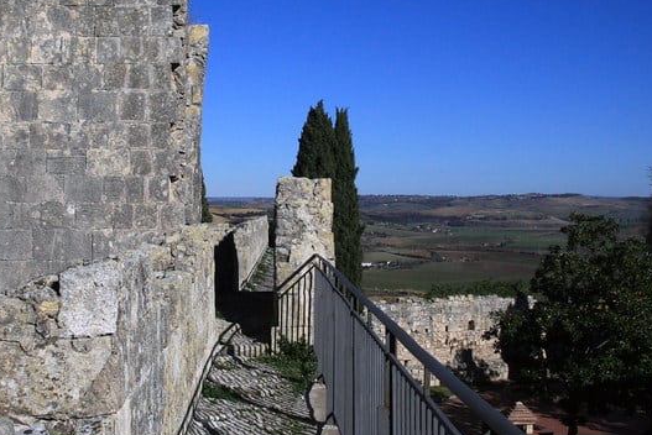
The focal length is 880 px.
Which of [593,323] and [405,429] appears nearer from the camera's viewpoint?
[405,429]

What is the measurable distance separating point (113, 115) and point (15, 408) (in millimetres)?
4233

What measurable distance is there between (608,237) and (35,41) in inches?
674

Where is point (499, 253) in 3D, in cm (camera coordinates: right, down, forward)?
(1516, 320, 7995)

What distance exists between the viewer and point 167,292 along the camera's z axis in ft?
15.9

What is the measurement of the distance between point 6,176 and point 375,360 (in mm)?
3974

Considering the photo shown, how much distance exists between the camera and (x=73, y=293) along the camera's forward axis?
303 cm

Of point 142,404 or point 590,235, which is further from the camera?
point 590,235

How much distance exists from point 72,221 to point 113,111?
95 cm

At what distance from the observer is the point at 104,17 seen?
271 inches

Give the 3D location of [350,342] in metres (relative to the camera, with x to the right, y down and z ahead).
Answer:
(0.15, 0.77, 5.49)

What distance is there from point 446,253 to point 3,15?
72.1 metres

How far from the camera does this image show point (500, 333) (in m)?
24.0

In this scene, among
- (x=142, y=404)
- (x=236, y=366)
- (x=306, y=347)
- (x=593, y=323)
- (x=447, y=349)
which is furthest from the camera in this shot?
(x=447, y=349)

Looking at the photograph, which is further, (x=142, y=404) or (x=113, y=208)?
(x=113, y=208)

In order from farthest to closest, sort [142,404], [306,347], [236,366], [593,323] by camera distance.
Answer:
[593,323]
[306,347]
[236,366]
[142,404]

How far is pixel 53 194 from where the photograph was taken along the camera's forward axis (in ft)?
22.9

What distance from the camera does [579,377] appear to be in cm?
1974

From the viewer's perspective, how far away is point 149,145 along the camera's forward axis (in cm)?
696

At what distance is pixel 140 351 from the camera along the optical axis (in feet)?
12.4

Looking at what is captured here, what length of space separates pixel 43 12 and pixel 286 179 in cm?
511

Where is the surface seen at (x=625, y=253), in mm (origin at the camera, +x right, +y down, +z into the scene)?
(6703, 814, 20673)

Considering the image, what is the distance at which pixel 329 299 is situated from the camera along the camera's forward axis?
7316mm
